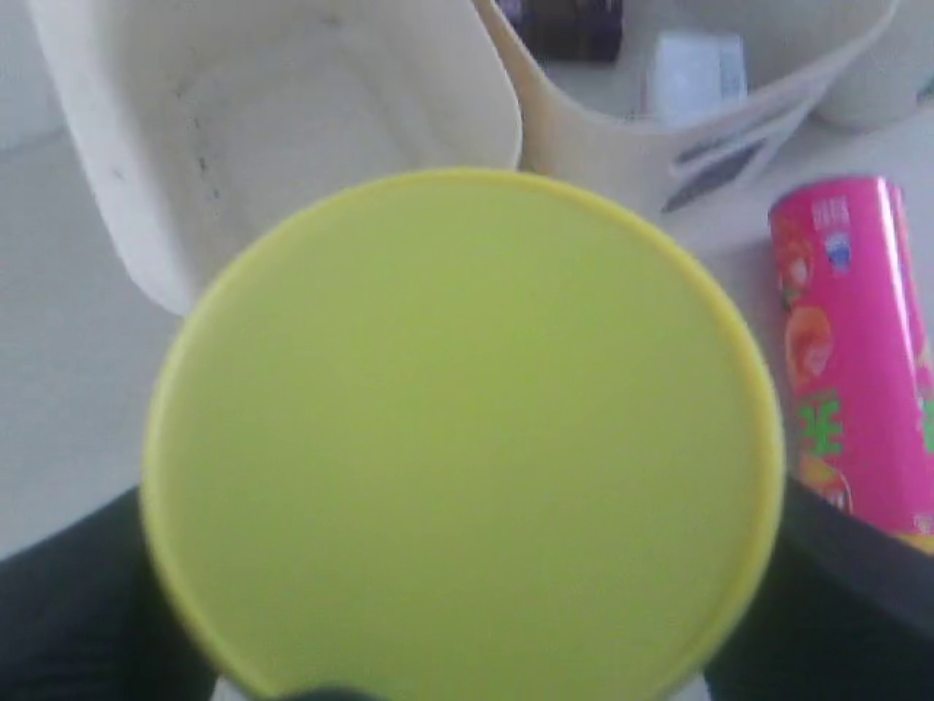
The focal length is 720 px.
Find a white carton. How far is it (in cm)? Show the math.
Location: (693, 72)
Opposite edges: (648, 78), (746, 78)
Span in pixels = 746 − 648 = 98 px
True span ≈ 5.1 cm
Depth = focal length × true span ÷ span in pixels = 720 × 5.1 ÷ 98 = 37.5 cm
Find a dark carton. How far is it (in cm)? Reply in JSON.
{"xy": [569, 27], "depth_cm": 45.4}
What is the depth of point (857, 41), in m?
0.327
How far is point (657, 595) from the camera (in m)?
0.069
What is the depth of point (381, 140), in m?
0.471
